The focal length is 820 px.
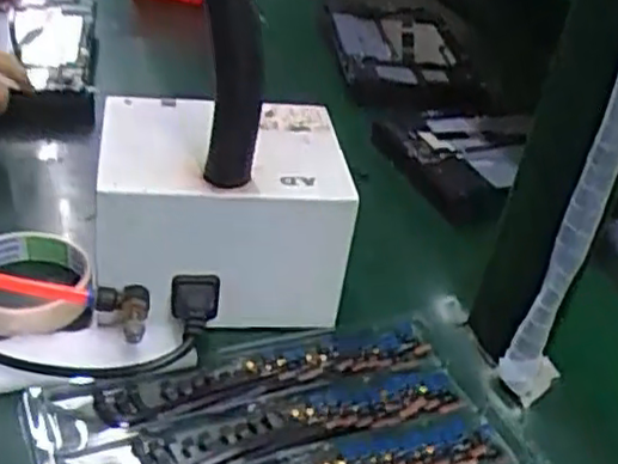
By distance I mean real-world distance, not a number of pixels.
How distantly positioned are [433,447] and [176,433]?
147 mm

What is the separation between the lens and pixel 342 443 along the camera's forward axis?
1.514 feet

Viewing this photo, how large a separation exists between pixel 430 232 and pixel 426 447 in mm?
236

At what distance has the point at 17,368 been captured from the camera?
45.9 cm

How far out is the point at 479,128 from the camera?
31.60 inches

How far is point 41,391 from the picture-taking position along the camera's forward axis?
455 millimetres

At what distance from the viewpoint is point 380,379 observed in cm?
50.8

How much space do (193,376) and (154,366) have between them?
2.5 centimetres

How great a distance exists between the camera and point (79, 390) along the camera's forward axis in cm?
45.5

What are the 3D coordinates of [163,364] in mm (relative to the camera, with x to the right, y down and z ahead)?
(-86, 78, 475)

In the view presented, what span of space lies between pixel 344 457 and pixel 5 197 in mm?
402

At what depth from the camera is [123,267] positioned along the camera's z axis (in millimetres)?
497

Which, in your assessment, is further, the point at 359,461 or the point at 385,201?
the point at 385,201

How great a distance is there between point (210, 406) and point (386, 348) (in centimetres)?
12.6

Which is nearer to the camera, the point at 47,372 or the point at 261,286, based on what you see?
the point at 47,372

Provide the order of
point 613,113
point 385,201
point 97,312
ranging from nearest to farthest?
point 613,113
point 97,312
point 385,201

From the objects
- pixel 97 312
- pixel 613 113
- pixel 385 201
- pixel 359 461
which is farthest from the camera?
pixel 385 201

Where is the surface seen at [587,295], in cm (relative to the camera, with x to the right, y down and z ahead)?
(21.2, 4.9, 63.2)

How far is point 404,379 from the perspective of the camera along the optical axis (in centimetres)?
51.3

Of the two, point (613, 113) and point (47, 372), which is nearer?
point (613, 113)

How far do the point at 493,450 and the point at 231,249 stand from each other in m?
0.193

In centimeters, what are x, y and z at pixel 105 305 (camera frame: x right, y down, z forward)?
(-12.6, 4.6, 50.2)

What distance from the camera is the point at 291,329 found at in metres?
0.538
